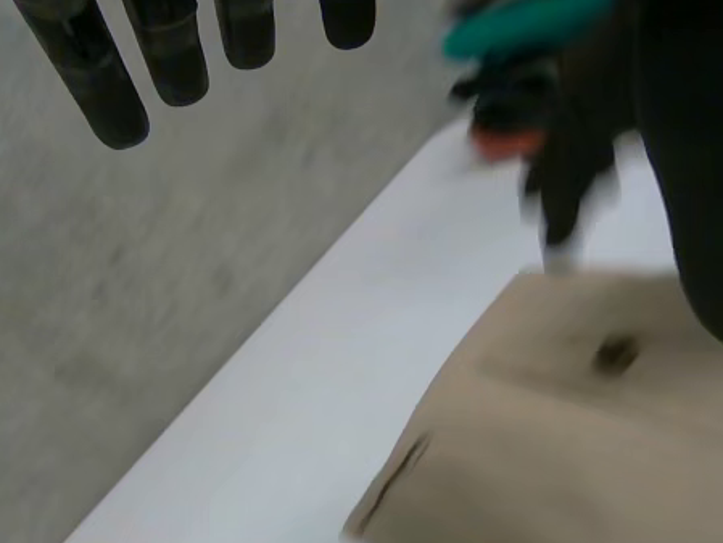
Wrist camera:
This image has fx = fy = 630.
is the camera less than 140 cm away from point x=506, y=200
yes
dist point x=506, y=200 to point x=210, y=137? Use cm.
34 cm
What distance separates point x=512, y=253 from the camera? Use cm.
49 cm
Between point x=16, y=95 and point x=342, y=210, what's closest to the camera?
point x=16, y=95
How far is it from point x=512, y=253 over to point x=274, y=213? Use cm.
35 cm
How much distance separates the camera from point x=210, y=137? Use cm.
71 cm
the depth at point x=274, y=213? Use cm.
75 cm
